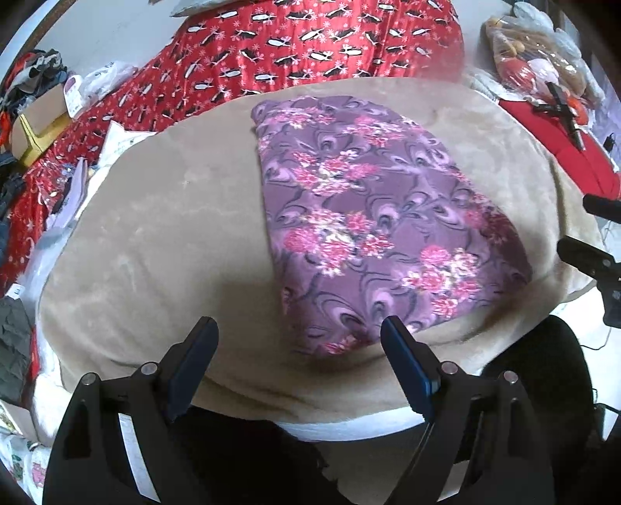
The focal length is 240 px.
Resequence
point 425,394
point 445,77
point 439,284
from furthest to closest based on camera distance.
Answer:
point 445,77 → point 439,284 → point 425,394

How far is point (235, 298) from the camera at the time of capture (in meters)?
0.192

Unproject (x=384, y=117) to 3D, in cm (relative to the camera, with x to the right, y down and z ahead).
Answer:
(9.9, -16.1, 23.9)

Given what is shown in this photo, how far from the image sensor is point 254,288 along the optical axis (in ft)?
0.638

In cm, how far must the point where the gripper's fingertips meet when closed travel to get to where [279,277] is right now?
4.2

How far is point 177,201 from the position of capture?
270 mm

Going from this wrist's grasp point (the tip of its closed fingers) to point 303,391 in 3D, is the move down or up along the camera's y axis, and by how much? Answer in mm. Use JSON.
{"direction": "down", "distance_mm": 70}

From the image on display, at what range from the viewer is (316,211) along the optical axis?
0.182 meters

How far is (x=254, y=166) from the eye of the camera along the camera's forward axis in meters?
0.277

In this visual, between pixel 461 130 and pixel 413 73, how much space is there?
1.127ft

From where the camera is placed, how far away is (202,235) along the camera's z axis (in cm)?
23.0

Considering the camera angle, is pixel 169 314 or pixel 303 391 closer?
pixel 303 391

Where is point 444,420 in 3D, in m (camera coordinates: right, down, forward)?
(0.039, 0.045, 0.044)

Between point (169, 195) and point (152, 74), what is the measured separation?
1.494ft

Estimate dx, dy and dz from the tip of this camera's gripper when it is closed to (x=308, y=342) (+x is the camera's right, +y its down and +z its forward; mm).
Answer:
(5, 21, 12)

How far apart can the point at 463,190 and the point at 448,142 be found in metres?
0.149

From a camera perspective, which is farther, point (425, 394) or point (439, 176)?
point (439, 176)

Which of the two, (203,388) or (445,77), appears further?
(445,77)

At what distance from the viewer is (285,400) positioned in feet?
0.523

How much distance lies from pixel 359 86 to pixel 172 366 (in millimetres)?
535

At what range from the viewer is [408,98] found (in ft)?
1.151

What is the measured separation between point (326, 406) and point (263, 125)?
0.290 m

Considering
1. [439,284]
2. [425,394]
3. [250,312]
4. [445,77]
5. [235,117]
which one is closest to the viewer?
[425,394]

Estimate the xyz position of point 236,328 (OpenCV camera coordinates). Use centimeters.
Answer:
(-5.1, 6.0, 18.1)

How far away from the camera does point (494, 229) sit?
0.156 metres

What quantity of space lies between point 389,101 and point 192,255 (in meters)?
0.409

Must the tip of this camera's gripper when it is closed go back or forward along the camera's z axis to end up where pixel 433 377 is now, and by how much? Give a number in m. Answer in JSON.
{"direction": "back", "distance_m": 0.068}
